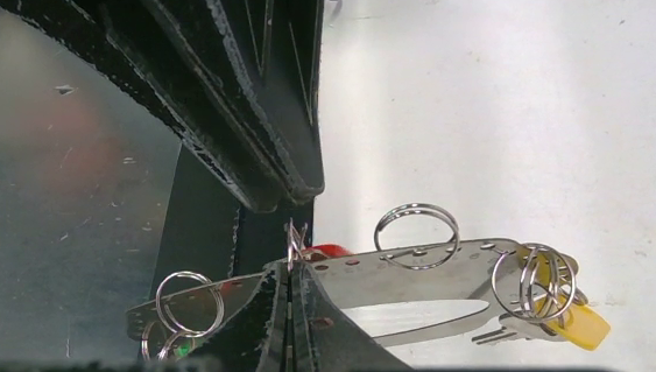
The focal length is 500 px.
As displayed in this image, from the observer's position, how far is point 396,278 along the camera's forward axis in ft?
0.529

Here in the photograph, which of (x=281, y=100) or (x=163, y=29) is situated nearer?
(x=163, y=29)

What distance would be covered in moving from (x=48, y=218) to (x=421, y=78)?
1.177ft

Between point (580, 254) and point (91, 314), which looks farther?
point (91, 314)

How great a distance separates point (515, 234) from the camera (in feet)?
1.213

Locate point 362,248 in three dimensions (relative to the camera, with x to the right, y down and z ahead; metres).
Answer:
(0.026, 0.048, 0.385)

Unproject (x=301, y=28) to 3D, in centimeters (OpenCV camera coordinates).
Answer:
(-0.9, -4.8, 15.7)

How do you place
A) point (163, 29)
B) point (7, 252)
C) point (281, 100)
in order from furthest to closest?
point (7, 252)
point (281, 100)
point (163, 29)

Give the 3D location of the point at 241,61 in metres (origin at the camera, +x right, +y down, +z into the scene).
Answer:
(-0.023, -0.033, 0.132)

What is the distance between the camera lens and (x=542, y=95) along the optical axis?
17.13 inches

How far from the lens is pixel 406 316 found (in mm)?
346

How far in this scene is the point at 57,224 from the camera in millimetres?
431

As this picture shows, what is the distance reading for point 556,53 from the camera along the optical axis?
459 millimetres

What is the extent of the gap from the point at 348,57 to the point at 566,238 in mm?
253

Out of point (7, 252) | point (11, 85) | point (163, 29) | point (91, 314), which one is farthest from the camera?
point (11, 85)

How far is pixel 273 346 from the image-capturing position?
0.276 feet

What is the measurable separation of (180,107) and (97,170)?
36.4 cm

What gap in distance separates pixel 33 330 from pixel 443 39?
438 millimetres

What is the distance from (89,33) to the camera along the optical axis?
0.417ft

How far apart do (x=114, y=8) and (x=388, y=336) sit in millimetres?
276

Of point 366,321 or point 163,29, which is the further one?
point 366,321

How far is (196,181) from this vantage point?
0.433 meters

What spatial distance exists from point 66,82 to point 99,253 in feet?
0.753
